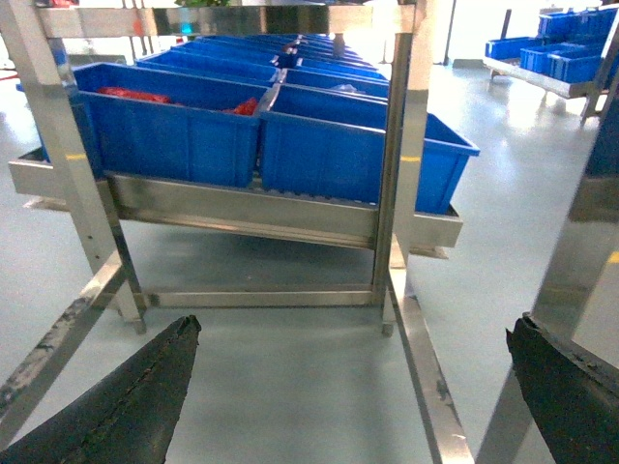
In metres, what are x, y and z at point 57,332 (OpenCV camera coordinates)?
(-0.423, 0.150, 0.634)

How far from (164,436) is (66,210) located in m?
0.956

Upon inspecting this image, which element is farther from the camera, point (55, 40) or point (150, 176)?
point (150, 176)

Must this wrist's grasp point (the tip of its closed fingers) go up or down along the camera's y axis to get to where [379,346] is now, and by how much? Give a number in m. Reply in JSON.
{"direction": "down", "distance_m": 0.219}

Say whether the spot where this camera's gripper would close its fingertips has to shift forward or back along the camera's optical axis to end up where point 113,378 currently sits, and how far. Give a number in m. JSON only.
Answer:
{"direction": "back", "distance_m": 0.023}

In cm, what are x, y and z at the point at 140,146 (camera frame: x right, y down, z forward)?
(-38.0, -20.6, 84.2)

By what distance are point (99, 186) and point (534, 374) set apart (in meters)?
0.794

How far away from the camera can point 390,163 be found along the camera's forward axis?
29.66 inches

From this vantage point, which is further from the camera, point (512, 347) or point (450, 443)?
point (450, 443)

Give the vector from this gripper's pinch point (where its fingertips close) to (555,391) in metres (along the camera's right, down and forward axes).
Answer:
(0.042, 0.009, -0.019)

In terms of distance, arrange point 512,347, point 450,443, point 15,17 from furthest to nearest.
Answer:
point 15,17
point 450,443
point 512,347

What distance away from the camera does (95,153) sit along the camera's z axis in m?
0.711

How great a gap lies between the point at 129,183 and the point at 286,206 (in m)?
0.343

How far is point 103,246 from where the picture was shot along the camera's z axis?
78.0cm

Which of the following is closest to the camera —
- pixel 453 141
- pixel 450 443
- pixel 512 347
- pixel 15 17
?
pixel 512 347

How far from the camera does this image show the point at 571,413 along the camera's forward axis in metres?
0.078

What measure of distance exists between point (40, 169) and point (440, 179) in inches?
34.35

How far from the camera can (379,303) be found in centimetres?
92.4

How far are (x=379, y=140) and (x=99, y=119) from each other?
59.7cm

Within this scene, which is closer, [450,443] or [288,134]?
[450,443]

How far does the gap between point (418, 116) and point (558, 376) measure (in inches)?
25.59

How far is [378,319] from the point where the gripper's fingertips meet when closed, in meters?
0.893

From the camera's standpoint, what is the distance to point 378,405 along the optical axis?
75.5cm

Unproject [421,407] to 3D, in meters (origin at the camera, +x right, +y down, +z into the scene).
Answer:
(0.148, 0.234, 0.543)

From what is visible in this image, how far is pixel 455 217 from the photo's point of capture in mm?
898

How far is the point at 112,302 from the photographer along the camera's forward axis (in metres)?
0.935

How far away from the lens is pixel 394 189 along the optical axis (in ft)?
2.450
